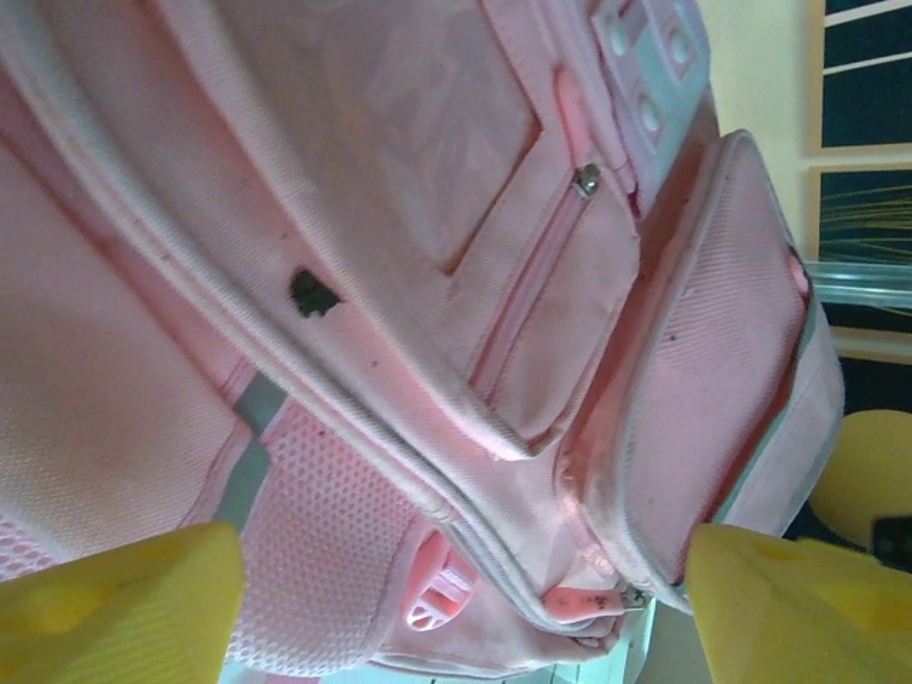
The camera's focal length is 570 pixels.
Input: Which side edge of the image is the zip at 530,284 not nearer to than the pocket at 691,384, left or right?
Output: right
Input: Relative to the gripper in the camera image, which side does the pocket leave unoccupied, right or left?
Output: left
